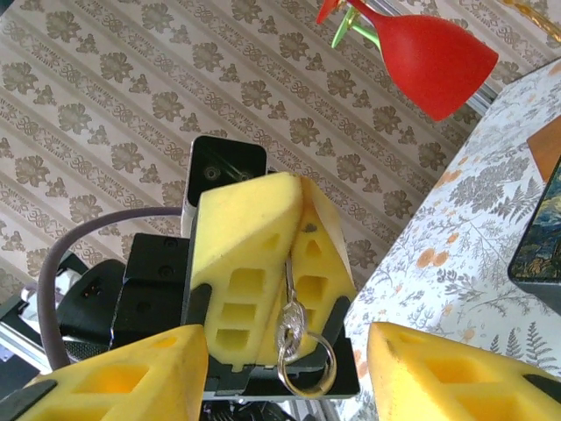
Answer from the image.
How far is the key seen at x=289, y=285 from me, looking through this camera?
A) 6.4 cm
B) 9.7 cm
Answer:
B
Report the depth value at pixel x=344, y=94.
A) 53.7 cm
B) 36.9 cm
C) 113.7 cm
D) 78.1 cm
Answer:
D
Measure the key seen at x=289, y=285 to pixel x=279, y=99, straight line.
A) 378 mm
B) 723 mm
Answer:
B
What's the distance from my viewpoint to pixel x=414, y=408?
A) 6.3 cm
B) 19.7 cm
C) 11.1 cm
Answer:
A
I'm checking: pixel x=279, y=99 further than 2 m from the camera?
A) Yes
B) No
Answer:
B
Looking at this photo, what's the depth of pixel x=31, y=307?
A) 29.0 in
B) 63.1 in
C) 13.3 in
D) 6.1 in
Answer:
C
